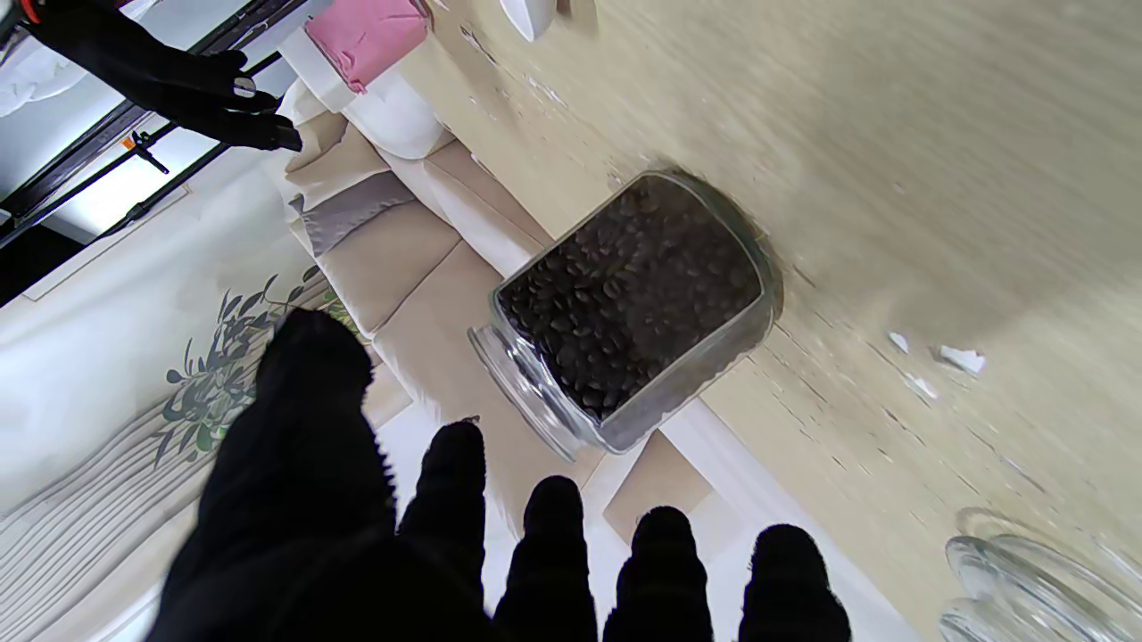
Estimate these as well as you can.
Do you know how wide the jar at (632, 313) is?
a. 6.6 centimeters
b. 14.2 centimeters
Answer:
b
